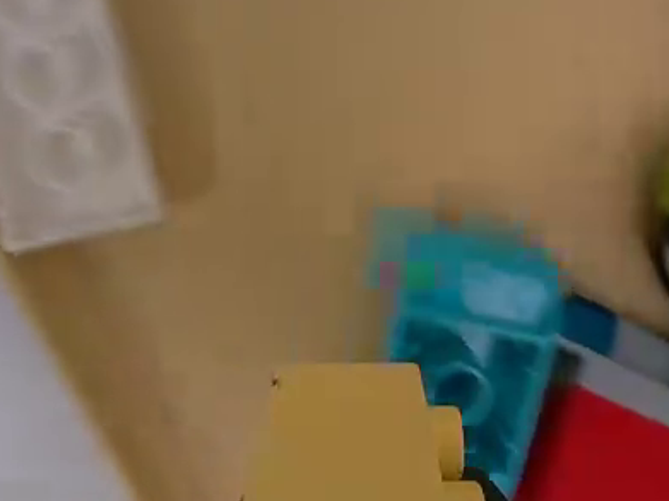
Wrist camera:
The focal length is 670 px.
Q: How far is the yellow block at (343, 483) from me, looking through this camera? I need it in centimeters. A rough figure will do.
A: 6 cm
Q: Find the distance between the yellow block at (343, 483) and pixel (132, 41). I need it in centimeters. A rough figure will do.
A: 12 cm
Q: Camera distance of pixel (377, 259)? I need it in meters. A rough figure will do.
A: 0.15 m
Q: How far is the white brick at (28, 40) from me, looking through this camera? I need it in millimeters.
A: 137 mm
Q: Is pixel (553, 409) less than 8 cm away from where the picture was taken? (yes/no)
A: No
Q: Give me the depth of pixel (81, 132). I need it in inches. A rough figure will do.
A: 5 in
